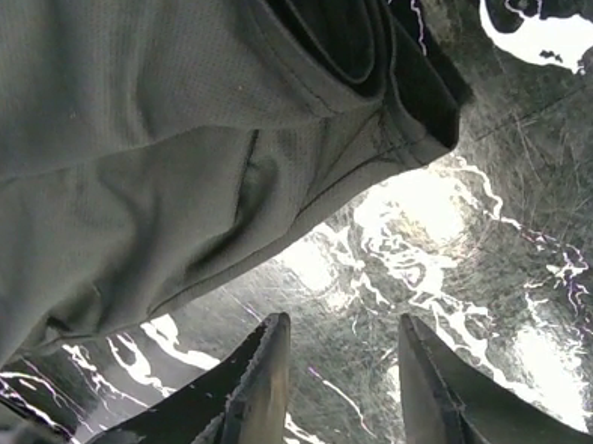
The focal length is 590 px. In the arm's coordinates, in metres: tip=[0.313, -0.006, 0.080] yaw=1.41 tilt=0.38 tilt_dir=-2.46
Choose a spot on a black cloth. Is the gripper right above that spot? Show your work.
Black cloth: at (130, 85)
Spot straight below the gripper: (402, 189)
Offset right in the image: about -0.090 m
Offset up in the image: about 0.034 m
Image right, in the arm's axes = (cos(yaw), sin(yaw)) = (cos(1.41), sin(1.41)) = (0.160, 0.987)
Image up, in the arm's axes = (-sin(yaw), cos(yaw)) = (-0.987, 0.160)
Move = offset right * image right + offset up * image up = -0.090 * (0.160, 0.987) + 0.034 * (-0.987, 0.160) = (-0.048, -0.083) m
Target = tip + move = (0.313, -0.006) + (-0.048, -0.083) = (0.265, -0.089) m
Distance to move = sqrt((-0.048)^2 + (-0.083)^2) = 0.096 m
Lined up (within 0.02 m)? 0.096 >= 0.02, so no
